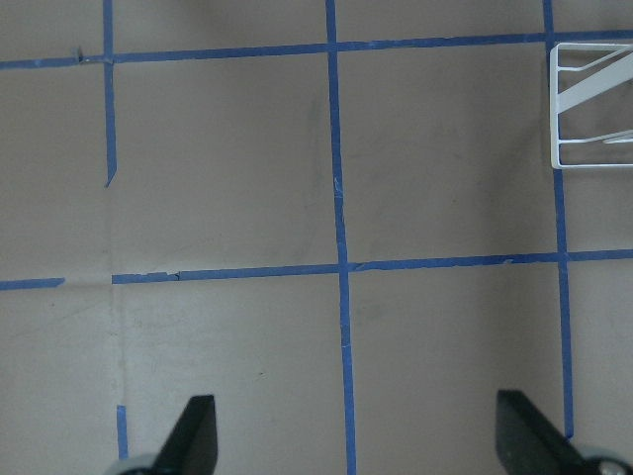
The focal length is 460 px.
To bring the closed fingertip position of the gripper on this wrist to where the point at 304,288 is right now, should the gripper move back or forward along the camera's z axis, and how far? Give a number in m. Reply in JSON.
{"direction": "forward", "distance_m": 0.336}

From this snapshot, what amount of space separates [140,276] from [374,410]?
290mm

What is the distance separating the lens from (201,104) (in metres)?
0.497

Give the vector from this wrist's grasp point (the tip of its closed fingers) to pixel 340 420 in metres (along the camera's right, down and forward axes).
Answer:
(0.012, 0.139, 0.336)

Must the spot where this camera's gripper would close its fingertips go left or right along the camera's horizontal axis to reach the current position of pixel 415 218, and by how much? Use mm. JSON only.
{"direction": "right", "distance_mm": 93}

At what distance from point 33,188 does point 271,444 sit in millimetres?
379

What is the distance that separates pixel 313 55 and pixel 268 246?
212 millimetres

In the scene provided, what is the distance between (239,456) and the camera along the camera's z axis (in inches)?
19.54

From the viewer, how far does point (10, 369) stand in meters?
0.496

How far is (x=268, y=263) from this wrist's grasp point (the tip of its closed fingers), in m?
0.344

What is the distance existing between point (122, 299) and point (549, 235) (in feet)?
1.530

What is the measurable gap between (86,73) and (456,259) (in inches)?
17.63

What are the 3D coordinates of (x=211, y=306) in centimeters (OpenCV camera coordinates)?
(-11.6, 7.4, 49.7)

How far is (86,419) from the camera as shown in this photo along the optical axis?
49.6 centimetres

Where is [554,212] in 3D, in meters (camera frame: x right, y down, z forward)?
(0.255, -0.027, 0.496)

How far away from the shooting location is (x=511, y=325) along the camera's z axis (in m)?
0.496

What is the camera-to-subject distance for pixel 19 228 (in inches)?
19.55

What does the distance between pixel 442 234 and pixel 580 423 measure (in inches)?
9.99

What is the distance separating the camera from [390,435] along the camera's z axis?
1.628ft

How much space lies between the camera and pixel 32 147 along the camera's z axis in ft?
1.630

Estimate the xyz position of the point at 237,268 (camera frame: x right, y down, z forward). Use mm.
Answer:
(-87, 34, 497)

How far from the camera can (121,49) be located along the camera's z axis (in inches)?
19.57
